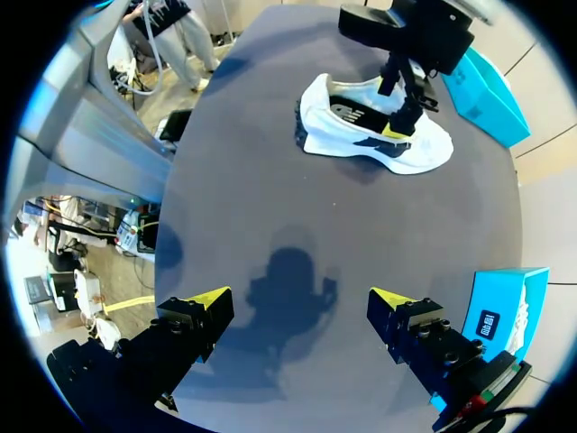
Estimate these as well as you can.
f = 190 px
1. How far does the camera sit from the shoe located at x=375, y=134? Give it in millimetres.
221 millimetres.
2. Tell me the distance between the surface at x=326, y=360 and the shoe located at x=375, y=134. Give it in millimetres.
353 millimetres.
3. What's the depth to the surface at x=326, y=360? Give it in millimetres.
254 millimetres.
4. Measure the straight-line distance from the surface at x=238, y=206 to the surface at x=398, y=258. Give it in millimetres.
269 millimetres.
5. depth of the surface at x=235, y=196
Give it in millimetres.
285 millimetres.
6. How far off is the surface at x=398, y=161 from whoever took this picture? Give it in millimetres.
268 millimetres.
